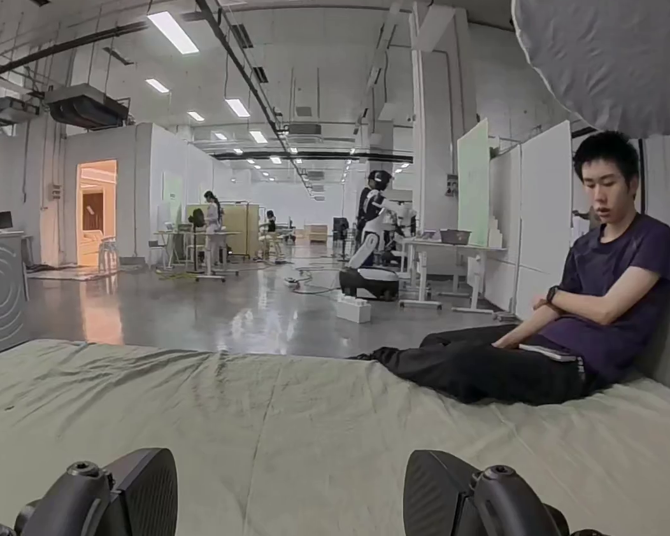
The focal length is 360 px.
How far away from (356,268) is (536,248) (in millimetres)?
2040

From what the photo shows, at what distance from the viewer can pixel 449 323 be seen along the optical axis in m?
3.341

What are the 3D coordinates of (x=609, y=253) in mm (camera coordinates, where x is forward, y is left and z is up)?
(891, -821, 57)

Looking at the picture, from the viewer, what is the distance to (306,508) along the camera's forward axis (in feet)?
1.341

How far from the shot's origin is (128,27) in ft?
11.998

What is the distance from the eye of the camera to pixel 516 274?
11.244 ft

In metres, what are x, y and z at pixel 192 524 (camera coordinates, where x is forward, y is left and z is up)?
(0.348, 0.169, -0.318)

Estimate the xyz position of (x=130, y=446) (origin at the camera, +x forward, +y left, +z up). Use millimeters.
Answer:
(488, 335, -297)

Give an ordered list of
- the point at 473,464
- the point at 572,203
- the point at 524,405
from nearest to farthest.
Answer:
the point at 473,464 < the point at 524,405 < the point at 572,203

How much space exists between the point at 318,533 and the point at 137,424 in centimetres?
40.1

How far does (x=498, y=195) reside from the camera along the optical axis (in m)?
3.883

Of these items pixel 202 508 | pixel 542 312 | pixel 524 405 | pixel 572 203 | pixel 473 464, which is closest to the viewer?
pixel 202 508

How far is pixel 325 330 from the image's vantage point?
304.9 centimetres

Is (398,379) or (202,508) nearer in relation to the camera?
(202,508)

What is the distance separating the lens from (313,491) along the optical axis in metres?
0.448

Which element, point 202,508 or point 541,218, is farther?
point 541,218

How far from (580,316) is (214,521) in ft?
3.369

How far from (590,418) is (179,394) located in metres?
0.914

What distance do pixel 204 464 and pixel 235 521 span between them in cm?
13.6

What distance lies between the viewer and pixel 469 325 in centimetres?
331.6

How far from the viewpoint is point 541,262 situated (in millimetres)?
2930

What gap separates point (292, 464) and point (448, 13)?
4.766 meters

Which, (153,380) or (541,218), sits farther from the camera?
(541,218)
